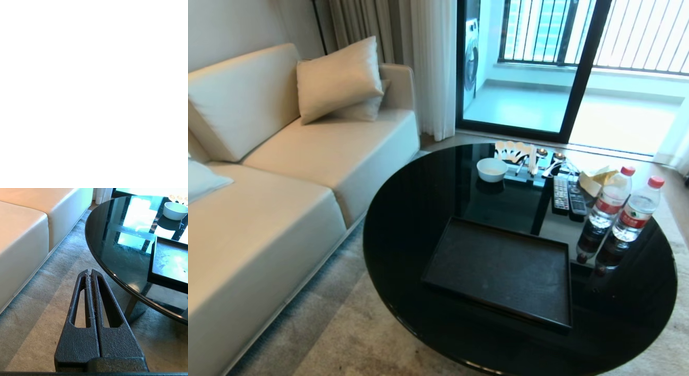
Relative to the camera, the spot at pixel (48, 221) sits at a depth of 0.90 m.
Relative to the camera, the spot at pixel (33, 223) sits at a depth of 0.76 m.
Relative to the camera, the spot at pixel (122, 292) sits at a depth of 1.12 m.
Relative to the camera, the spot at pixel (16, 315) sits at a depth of 0.87 m.
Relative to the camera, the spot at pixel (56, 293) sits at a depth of 1.04 m.
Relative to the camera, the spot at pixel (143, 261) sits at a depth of 0.63 m.
